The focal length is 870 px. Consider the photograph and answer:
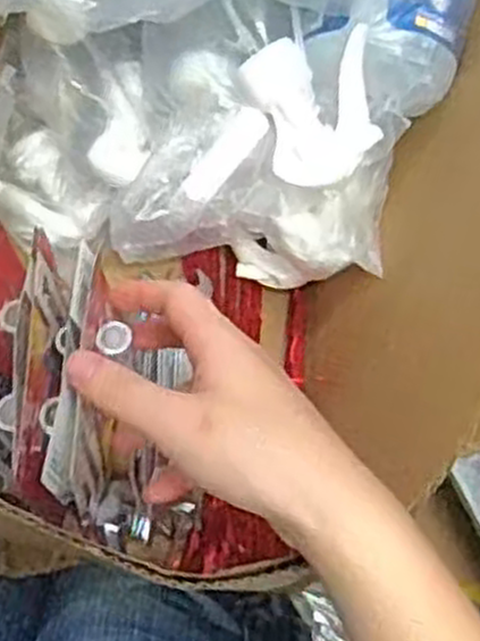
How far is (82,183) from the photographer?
0.447m

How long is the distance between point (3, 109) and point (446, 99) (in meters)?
0.213

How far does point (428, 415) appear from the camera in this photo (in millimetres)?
369

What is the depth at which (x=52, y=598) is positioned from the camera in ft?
1.499

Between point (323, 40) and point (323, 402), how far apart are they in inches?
6.99

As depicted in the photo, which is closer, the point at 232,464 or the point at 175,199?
the point at 232,464

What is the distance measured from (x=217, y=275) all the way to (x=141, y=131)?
0.319 ft

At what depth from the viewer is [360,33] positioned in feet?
1.201

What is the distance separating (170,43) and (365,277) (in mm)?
150

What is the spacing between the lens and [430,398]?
36.9cm

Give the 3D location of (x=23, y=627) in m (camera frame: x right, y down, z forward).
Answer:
(-0.110, 0.153, 0.449)

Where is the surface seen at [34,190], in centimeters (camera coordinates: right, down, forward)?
(-11.2, -7.1, 46.3)

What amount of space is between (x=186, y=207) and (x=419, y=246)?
10.8 centimetres

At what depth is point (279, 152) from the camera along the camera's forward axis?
1.283 ft

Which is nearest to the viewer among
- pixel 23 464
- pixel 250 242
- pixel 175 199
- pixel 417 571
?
pixel 417 571

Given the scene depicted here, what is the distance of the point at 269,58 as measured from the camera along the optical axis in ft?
1.233

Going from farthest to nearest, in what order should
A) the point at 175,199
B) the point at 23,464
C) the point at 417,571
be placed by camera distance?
the point at 175,199 → the point at 23,464 → the point at 417,571

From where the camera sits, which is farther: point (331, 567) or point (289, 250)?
point (289, 250)

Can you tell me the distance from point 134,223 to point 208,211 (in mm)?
36

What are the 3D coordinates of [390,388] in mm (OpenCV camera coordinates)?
(66, 29, 401)

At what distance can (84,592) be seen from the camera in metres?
0.444

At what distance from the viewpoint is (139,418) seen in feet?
1.071

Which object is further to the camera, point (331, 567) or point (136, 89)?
point (136, 89)
